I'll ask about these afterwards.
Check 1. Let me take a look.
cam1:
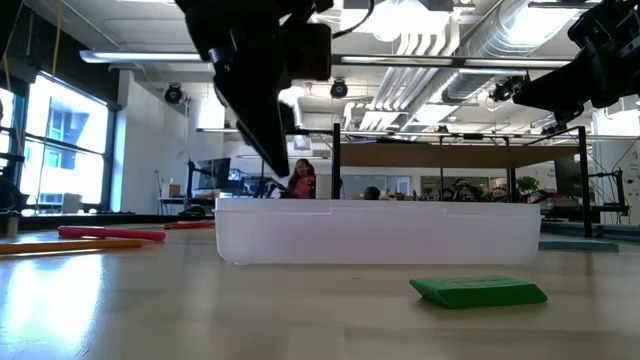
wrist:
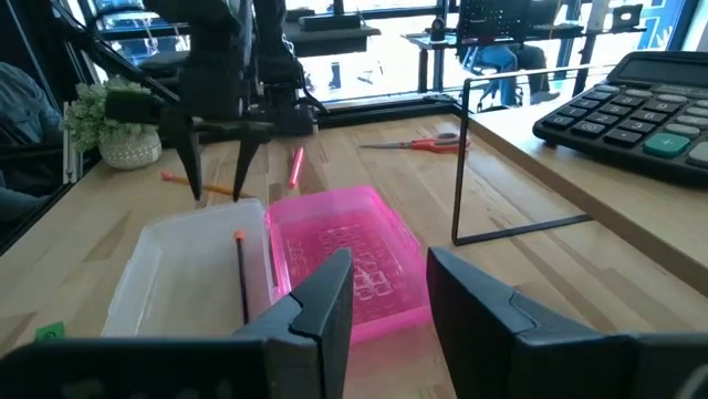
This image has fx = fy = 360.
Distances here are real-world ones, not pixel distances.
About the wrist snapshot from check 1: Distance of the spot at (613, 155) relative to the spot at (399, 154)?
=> That's roughly 415 millimeters.
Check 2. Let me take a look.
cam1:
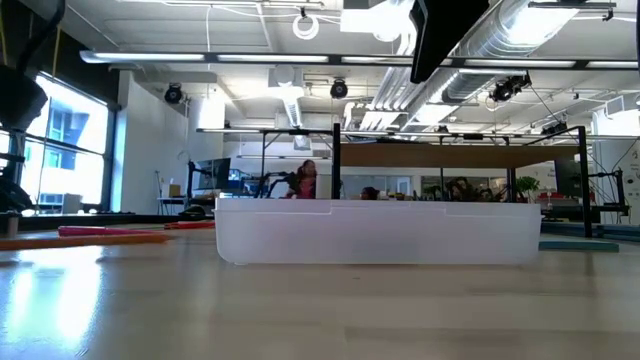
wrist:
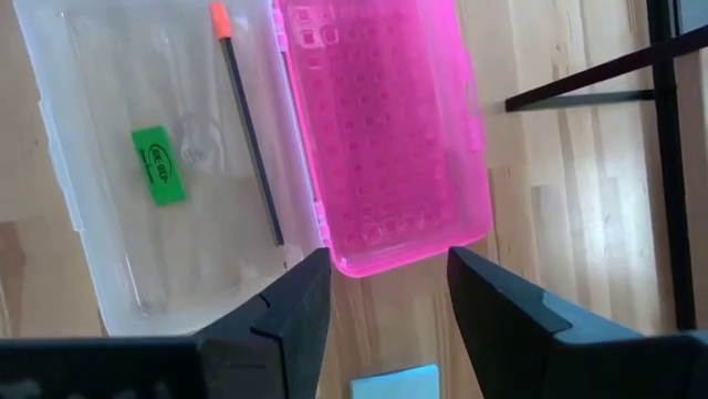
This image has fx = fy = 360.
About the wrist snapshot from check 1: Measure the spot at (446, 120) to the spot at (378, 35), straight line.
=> Looks like 558 millimeters.
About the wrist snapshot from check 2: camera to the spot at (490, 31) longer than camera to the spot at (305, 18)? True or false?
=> True
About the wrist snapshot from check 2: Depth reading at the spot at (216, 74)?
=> Looks like 246 millimeters.
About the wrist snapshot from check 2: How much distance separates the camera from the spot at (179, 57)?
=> Approximately 238 millimeters.
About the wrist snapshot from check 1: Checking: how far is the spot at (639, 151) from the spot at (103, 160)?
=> Close to 801 millimeters.
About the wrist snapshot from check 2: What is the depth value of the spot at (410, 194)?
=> Depth: 295 millimeters.
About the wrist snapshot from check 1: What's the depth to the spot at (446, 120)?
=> The spot at (446, 120) sits about 779 millimeters away.
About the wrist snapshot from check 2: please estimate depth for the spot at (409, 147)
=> 294 millimeters or so.
